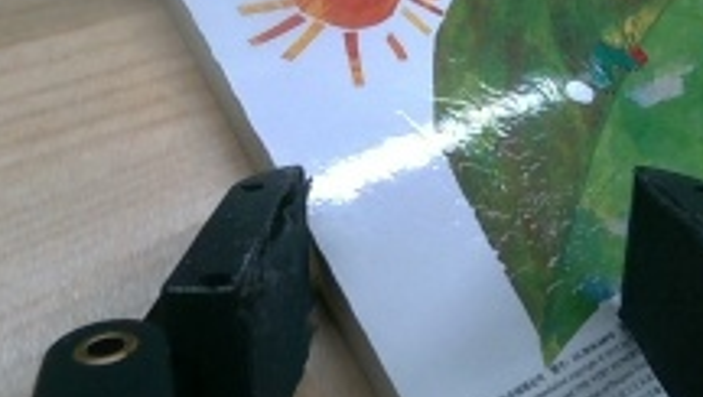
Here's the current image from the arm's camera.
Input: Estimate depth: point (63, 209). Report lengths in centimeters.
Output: It's about 11.5 cm away.
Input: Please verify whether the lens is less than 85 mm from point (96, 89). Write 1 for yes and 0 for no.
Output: 0
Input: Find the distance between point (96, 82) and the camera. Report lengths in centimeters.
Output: Its depth is about 12.8 cm.
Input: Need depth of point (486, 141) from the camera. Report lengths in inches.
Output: Somewhere near 4.4 in.
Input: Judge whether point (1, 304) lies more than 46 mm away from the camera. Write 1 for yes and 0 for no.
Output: 1
